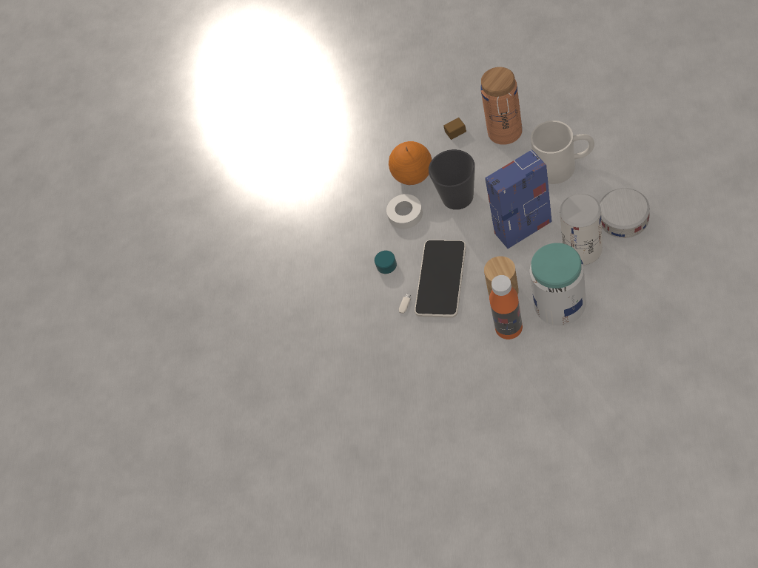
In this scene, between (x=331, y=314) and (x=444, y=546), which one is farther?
(x=331, y=314)

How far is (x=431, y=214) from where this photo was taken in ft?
6.60

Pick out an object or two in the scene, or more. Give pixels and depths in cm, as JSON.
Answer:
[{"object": "can", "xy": [624, 212], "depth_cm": 189.8}]

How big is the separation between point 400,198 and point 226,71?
1.731 feet

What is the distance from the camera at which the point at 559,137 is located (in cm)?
199.1

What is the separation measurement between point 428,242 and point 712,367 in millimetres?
526

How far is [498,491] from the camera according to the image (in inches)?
67.57

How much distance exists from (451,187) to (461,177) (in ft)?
0.30

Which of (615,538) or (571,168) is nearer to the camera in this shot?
(615,538)

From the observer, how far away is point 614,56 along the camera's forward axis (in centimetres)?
212.7

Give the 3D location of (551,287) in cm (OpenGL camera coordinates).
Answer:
(26.9, -0.5, -174.9)

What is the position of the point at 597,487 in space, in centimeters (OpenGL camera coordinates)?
(32.9, -30.6, -169.1)

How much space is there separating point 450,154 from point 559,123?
0.20m

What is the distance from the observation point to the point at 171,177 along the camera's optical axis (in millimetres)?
2171

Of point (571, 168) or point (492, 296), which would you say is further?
point (571, 168)

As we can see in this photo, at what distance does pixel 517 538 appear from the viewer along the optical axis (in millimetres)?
1672

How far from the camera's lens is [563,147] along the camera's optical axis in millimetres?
2011

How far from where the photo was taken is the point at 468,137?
2.09m
